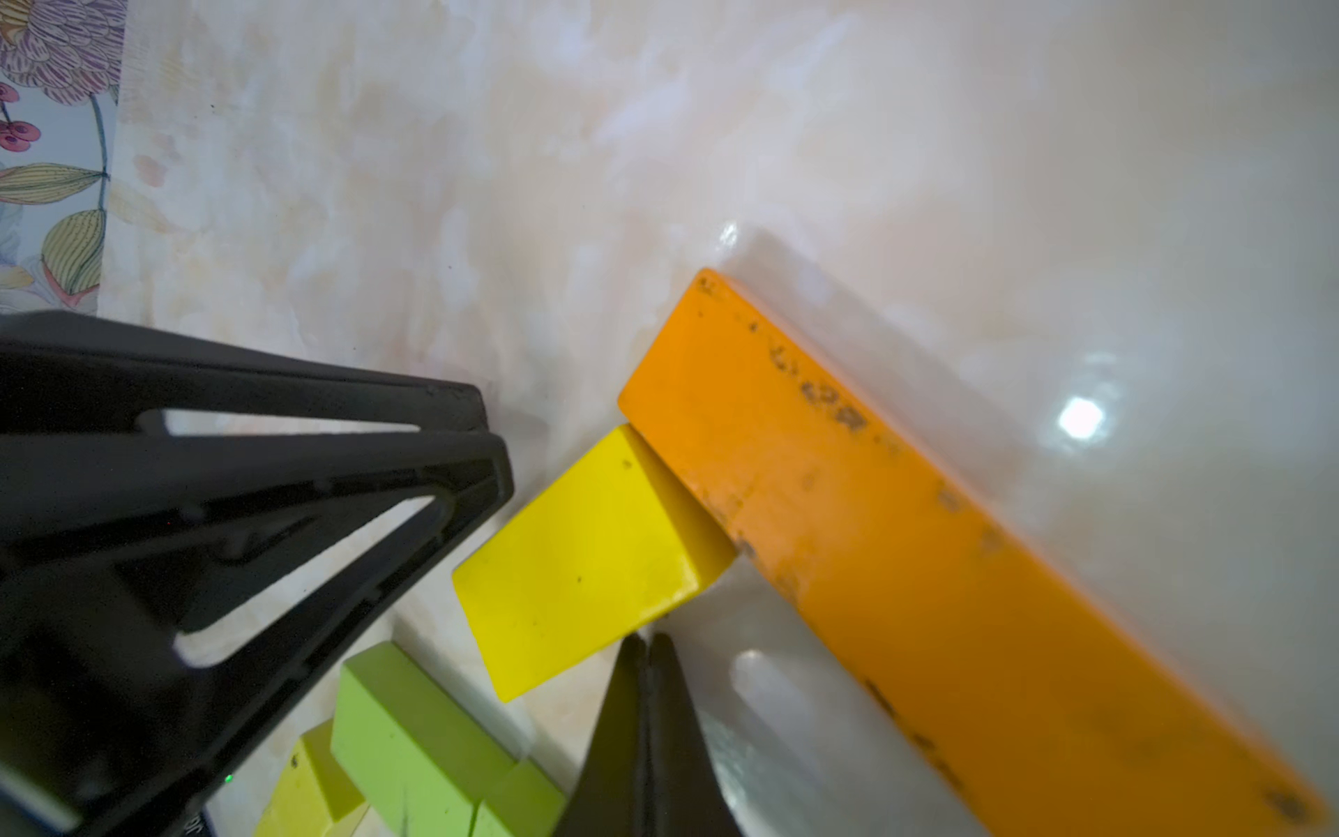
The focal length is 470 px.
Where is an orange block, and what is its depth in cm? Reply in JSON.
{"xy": [1048, 719], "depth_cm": 5.5}
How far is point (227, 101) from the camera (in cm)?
20.5
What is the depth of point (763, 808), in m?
0.088
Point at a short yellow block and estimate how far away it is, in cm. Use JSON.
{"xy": [616, 547], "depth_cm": 8.3}
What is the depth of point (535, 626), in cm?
9.3
